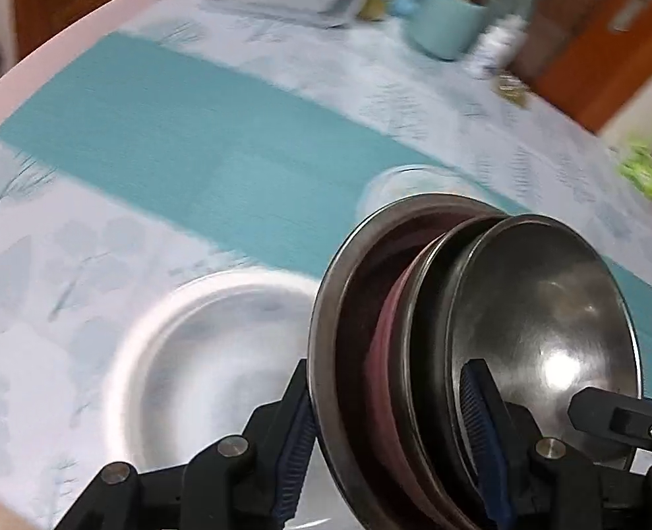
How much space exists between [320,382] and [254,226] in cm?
25.2

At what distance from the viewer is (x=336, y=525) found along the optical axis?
0.238 metres

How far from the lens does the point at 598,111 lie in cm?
68.5

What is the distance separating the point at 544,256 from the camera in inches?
5.76

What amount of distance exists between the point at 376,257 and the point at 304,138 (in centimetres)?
32.0

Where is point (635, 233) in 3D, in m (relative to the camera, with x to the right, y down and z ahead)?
(0.549, -0.059, 0.573)

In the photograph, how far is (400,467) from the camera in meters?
0.099

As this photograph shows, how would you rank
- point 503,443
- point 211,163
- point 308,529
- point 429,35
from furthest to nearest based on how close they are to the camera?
1. point 429,35
2. point 211,163
3. point 308,529
4. point 503,443

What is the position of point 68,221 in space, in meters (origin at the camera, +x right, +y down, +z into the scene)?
(-0.216, -0.035, 0.286)

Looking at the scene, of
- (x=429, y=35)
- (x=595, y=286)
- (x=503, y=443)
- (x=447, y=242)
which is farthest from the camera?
(x=429, y=35)

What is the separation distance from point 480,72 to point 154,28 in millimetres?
539

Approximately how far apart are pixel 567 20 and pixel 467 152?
44.4cm

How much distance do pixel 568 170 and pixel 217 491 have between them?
703mm

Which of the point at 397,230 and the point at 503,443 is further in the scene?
the point at 397,230

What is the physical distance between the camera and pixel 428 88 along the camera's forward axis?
55.5 centimetres

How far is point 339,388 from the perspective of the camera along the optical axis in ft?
0.353

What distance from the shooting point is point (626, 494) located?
55 mm

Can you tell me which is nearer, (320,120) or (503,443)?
(503,443)

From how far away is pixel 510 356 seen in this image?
14.7cm

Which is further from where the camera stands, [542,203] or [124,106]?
[542,203]

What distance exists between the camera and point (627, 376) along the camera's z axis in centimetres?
13.6

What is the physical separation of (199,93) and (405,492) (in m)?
0.424

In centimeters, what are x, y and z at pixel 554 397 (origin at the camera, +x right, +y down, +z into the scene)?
(9.3, 5.6, 14.3)
